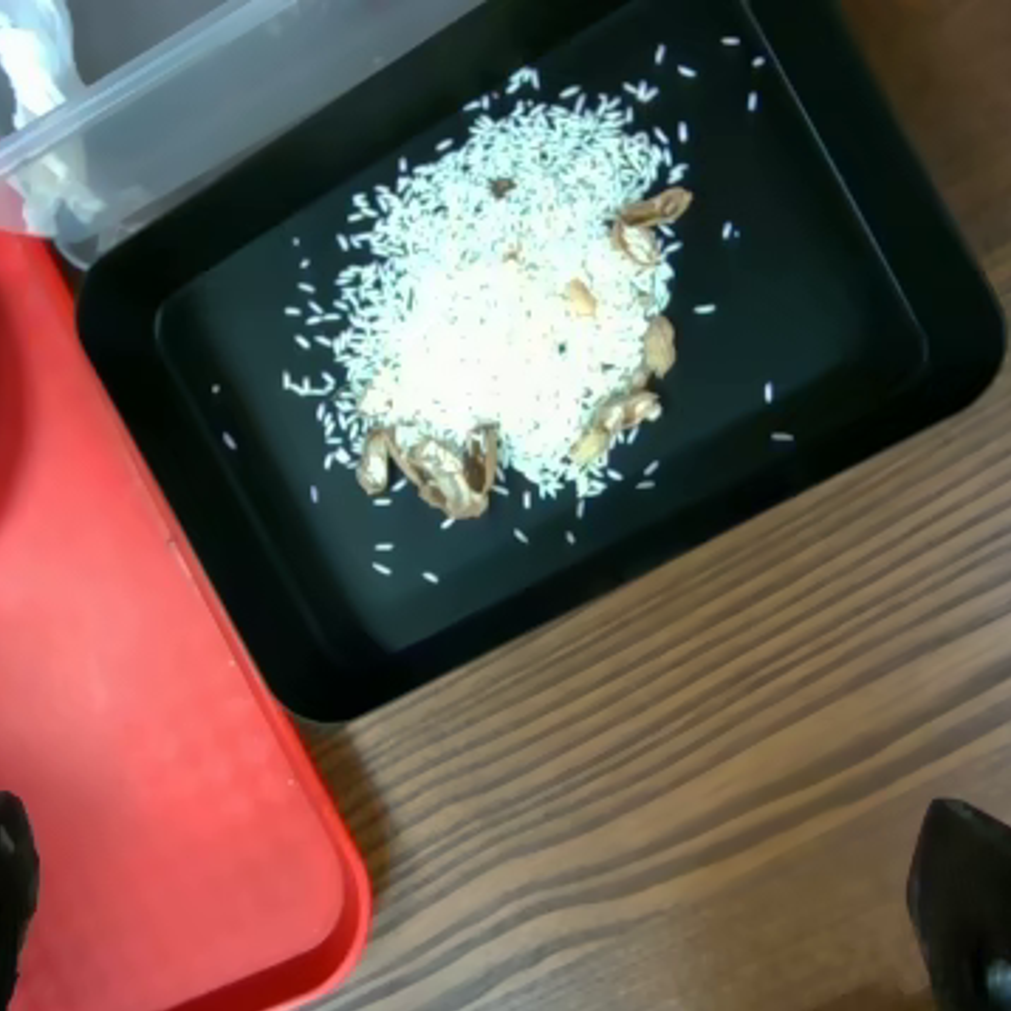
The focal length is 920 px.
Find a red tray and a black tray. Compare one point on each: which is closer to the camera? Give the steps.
Red tray: pixel (49, 682), depth ≈ 38.2 cm
Black tray: pixel (854, 323), depth ≈ 31.8 cm
Comparison: 31.8 < 38.2
Closer to the camera: black tray
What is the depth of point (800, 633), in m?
0.34
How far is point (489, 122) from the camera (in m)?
0.33
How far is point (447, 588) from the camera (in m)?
0.35
